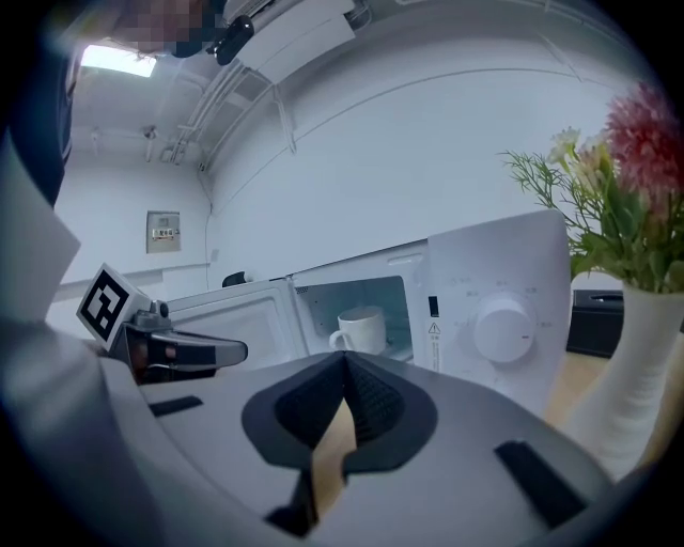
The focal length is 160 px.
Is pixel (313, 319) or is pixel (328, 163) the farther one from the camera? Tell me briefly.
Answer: That would be pixel (328, 163).
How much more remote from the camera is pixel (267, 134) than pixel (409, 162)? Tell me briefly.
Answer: 50.7 cm behind.
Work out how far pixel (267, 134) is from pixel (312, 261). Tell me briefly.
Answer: Roughly 150.1 cm.
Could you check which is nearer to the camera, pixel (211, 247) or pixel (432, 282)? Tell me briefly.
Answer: Pixel (432, 282), it seems.
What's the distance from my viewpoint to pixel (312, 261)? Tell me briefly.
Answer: Maybe 117.7 cm.
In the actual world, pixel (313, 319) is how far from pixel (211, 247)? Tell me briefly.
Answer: My estimate is 253.6 cm.
